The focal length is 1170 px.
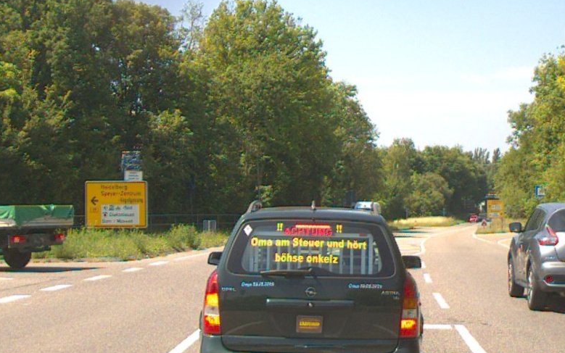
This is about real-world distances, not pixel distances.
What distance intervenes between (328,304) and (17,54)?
51722 millimetres

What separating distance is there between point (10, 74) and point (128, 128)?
11.2m

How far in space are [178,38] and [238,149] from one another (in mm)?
8447

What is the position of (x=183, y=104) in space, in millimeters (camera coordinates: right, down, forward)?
(-5952, -4153, 70860)

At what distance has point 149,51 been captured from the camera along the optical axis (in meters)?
69.2

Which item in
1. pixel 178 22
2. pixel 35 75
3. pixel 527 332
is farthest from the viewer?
pixel 178 22

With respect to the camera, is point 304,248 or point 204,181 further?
point 204,181

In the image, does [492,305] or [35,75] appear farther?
[35,75]

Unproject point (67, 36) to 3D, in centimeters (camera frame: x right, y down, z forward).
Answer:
(-1041, -649, 5794)

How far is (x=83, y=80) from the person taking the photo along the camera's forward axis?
6573 cm

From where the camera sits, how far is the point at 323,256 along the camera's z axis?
29.9 feet

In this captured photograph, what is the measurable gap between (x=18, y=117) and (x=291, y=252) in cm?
4610

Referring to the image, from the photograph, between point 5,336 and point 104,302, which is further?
point 104,302

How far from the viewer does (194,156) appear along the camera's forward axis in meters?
67.7

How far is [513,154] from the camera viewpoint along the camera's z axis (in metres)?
73.2

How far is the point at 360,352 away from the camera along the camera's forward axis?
8.00m

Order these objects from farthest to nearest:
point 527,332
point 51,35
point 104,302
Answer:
point 51,35
point 104,302
point 527,332

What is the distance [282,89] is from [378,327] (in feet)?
233

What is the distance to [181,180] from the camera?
66.5m

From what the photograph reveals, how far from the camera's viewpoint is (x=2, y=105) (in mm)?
54378

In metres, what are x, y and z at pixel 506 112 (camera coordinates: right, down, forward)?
(14.55, -3.97, 75.42)

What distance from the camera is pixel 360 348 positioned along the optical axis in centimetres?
799

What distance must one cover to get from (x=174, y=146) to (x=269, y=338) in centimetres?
6016
